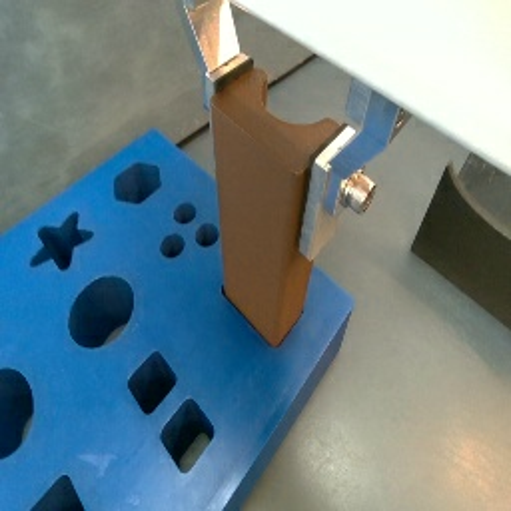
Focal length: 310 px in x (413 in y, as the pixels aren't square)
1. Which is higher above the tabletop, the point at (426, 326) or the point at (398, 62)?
The point at (398, 62)
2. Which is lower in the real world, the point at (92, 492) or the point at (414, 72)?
The point at (92, 492)
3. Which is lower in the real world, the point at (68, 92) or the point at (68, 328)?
The point at (68, 328)
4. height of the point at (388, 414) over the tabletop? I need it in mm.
Approx. 0mm
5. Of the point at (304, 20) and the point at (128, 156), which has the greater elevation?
The point at (304, 20)
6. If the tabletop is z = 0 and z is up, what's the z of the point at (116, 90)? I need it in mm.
Approx. 55mm
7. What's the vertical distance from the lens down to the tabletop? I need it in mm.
Approx. 223mm
